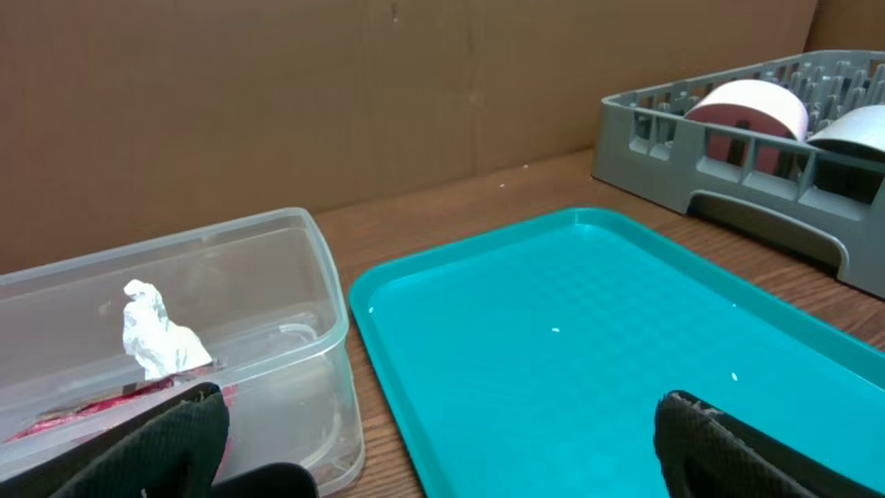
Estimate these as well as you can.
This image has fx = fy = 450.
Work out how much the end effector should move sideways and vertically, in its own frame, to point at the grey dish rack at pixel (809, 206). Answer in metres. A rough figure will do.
Move 0.32 metres right and 0.06 metres down.
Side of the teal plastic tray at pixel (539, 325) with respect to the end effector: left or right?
Pretty sure it's right.
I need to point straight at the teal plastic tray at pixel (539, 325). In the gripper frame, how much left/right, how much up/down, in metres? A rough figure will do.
Move 0.08 metres right and 0.14 metres down.
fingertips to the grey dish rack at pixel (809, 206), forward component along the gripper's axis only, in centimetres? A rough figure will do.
30 centimetres ahead.
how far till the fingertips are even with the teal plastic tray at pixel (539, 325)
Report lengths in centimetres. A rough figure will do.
About 23 centimetres, forward only.
